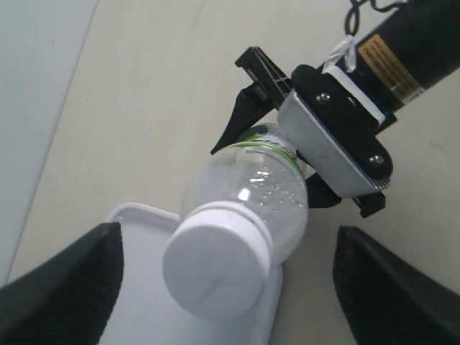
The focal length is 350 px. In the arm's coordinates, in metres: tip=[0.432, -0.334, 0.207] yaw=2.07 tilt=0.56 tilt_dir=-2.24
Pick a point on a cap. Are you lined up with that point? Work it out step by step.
Cap: at (216, 269)
Where the gripper would land: (236, 249)
Error right in the image ≈ -0.007 m
Error up in the image ≈ -0.007 m
Image right, in the arm's axes = (cos(yaw), sin(yaw)) = (cos(2.07), sin(2.07)) = (-0.479, 0.878)
Image up, in the arm's axes = (-sin(yaw), cos(yaw)) = (-0.878, -0.479)
Move = error right · image right + error up · image up = -0.007 · (-0.479, 0.878) + (-0.007) · (-0.878, -0.479) = (0.009, -0.003) m
New position = tip + move = (0.432, -0.334) + (0.009, -0.003) = (0.441, -0.337) m
Distance to move = √(0.009² + (-0.003)²) = 0.009 m
Lined up (within 0.02 m)? 0.009 < 0.02, so yes
